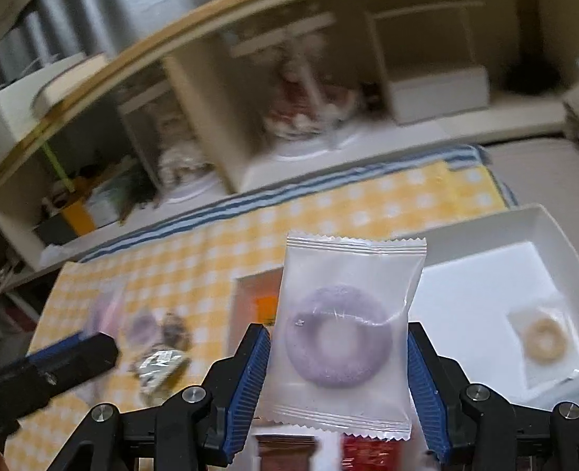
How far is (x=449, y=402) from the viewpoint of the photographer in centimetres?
6.9

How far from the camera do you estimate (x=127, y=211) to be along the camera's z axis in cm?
64.8

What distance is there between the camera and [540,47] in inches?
18.14

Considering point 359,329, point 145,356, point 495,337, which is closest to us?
point 359,329

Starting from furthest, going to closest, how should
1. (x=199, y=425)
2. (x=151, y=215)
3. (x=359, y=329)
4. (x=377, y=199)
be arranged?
(x=151, y=215) > (x=377, y=199) > (x=359, y=329) > (x=199, y=425)

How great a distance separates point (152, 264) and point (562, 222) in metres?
0.554

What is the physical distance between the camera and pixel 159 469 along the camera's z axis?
0.170ft

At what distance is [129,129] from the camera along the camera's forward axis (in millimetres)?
513

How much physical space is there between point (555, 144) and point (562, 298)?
0.293 m

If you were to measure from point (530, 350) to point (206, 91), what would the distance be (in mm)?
510

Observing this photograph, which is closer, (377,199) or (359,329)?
(359,329)

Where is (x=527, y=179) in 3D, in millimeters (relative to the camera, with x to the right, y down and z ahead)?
(308, -78, 340)

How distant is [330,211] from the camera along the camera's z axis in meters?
0.388

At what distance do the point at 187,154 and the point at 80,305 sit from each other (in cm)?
32.1

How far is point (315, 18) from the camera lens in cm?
39.6

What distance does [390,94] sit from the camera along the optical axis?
0.461 m

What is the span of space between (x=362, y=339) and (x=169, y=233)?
44.1 cm

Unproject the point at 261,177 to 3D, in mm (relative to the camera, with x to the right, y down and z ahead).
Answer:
(-45, -92, 516)

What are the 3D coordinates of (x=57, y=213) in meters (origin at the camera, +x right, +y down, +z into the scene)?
(-0.585, -0.060, 0.662)

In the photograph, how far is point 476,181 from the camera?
1.096ft

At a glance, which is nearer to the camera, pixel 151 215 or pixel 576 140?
pixel 576 140

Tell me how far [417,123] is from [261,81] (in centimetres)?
27.0
